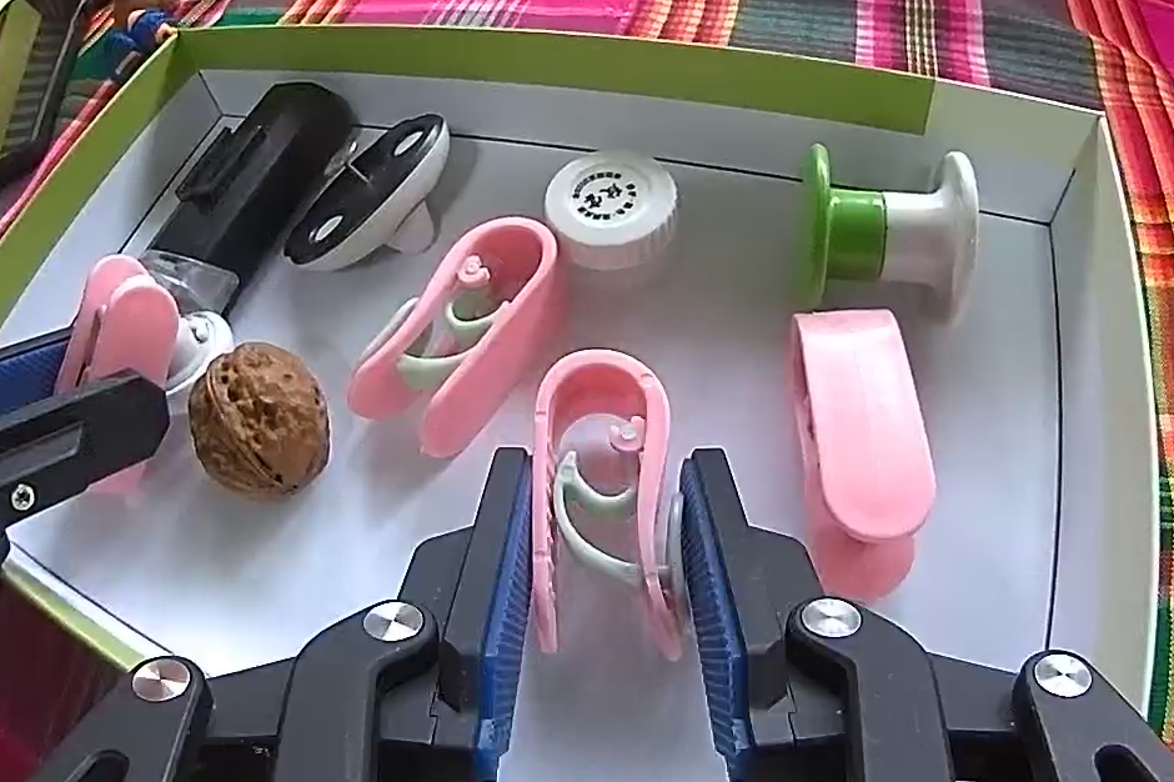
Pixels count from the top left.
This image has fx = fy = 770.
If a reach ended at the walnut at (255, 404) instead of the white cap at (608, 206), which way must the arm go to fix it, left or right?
right
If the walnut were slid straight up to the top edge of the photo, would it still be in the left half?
yes
